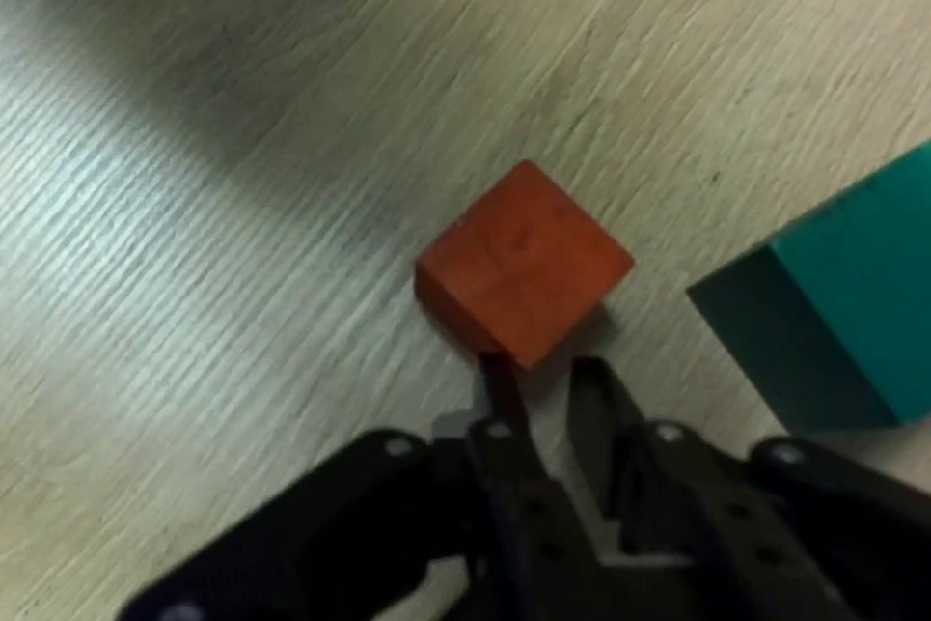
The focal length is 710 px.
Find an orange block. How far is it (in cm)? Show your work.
Position in the image: (522, 268)
Opposite edges: (463, 216), (573, 326)
Span in pixels = sqrt((573 - 463)**2 + (326 - 216)**2) = 156 px
Physical span ~ 3.7 cm
Depth = focal length * physical span / span in pixels = 710 * 3.7 / 156 = 16.8 cm
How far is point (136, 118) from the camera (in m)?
0.22
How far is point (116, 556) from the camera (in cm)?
19.6
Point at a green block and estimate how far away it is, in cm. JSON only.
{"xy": [856, 312], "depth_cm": 15.7}
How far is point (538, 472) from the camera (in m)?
0.12
